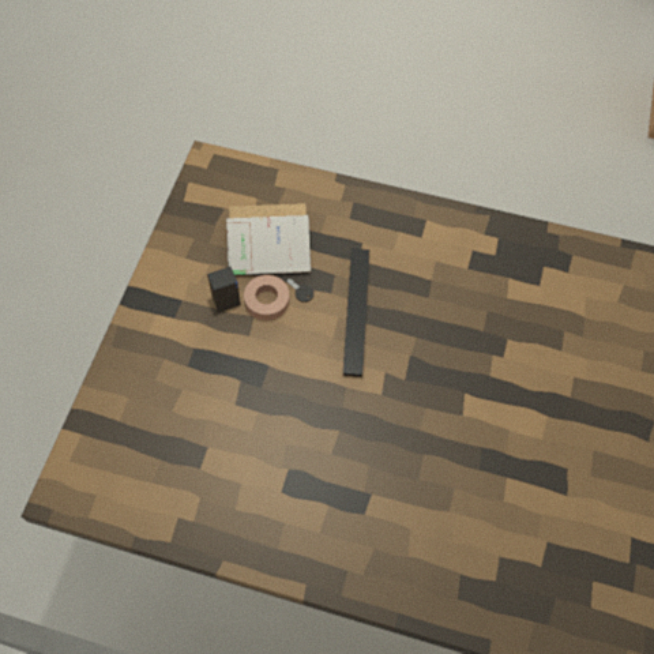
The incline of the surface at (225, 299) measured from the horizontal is 90 deg.
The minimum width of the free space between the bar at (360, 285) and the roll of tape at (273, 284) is 8.1 cm.
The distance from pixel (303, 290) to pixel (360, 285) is 8.1 cm.
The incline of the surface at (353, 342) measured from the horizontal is 0 deg.
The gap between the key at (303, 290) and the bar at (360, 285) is 4.7 cm.
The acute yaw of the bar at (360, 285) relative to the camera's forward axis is 1 deg.
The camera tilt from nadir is 28 deg.
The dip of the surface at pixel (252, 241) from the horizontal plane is 27 deg.
